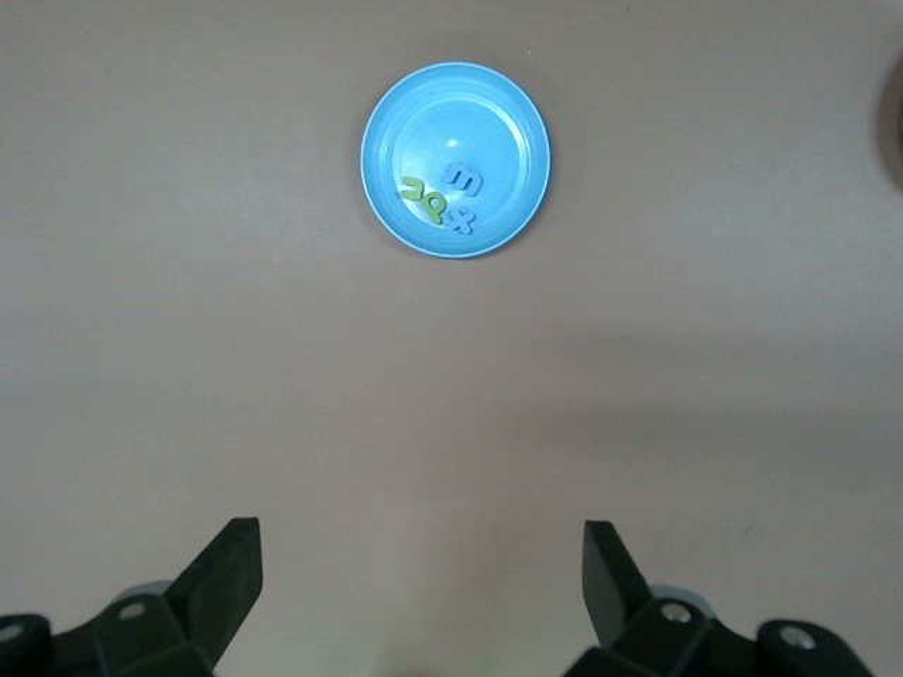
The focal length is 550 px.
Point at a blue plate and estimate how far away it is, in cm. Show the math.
Location: (456, 155)
Edges: (455, 62), (455, 257)
Apparent size = 257 - 62 = 195 px
Real size: about 19.9 cm
Distance = focal length * real size / apparent size = 550 * 19.9 / 195 = 56.1 cm
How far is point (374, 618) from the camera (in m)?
0.673
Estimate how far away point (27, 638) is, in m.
0.096
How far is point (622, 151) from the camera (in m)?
0.589
